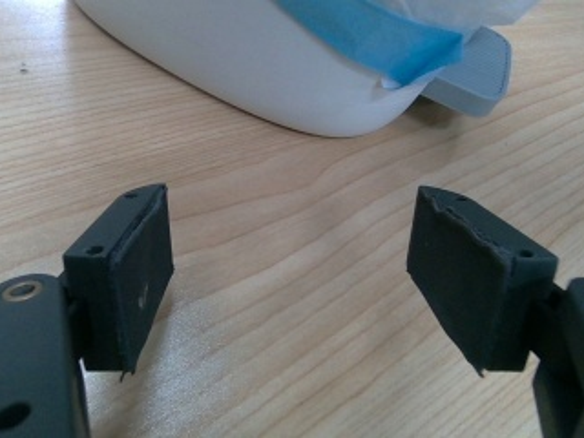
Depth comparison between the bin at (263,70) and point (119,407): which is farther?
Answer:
the bin at (263,70)
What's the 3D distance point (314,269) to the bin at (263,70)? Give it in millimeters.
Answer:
73 millimeters
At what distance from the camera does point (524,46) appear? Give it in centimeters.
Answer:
29 centimeters
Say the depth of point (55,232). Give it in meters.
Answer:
0.11 meters
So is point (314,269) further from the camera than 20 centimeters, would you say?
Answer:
no
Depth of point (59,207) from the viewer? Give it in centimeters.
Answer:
12 centimeters
